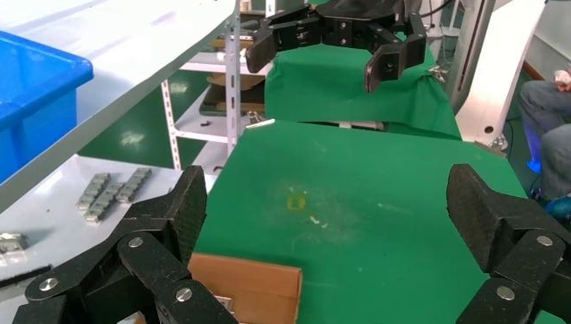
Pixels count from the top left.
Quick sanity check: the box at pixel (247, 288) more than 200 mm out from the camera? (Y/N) Y.
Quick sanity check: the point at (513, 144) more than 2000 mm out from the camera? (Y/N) Y.
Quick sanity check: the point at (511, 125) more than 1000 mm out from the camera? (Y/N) Y.
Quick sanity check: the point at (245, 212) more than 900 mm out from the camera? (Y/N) N.
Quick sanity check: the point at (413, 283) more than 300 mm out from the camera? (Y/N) Y.
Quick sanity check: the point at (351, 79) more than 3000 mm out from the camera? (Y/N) N.
